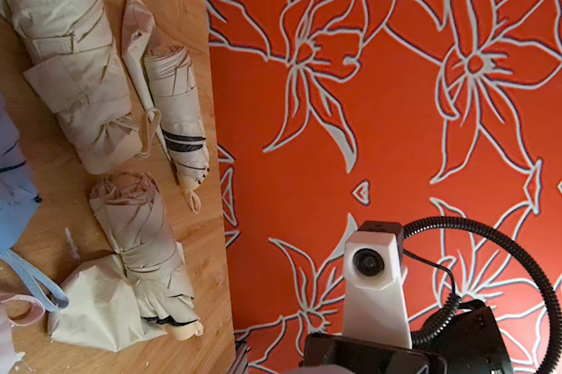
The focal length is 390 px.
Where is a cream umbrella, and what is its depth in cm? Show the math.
Position in the image: (158, 58)
Edge pixels: (144, 106), (197, 89)
Apparent size = sqrt((197 - 144)^2 + (106 - 89)^2) = 56 px
Physical size ≈ 6.2 cm
Distance = focal length * physical size / apparent size = 390 * 6.2 / 56 = 43.2 cm
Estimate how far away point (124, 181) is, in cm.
34.0
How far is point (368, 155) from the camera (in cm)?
72.7
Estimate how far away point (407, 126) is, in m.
0.708
